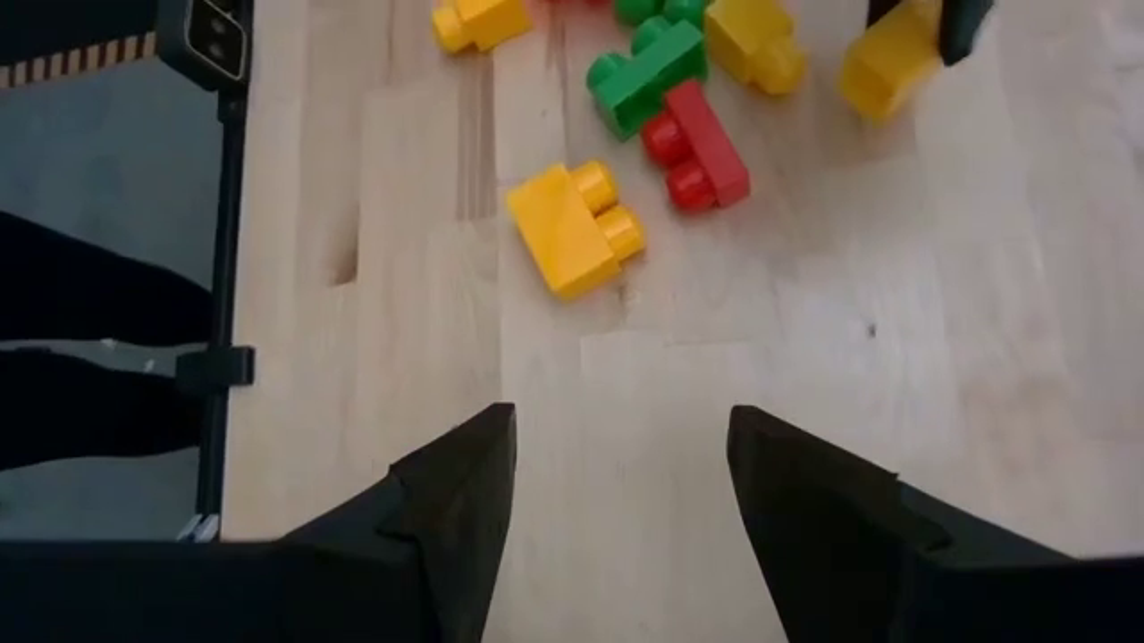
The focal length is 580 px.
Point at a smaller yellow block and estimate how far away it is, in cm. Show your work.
Pixel: (487, 25)
Edge pixels: (435, 26), (529, 26)
Span in the image = 529 - 435 = 94 px
Physical span: about 5.8 cm
Depth = focal length * physical span / span in the image = 580 * 5.8 / 94 = 35.8 cm
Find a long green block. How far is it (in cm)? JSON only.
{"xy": [630, 81], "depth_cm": 31.1}
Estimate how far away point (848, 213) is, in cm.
30.5
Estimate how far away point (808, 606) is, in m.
0.078
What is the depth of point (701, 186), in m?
0.302
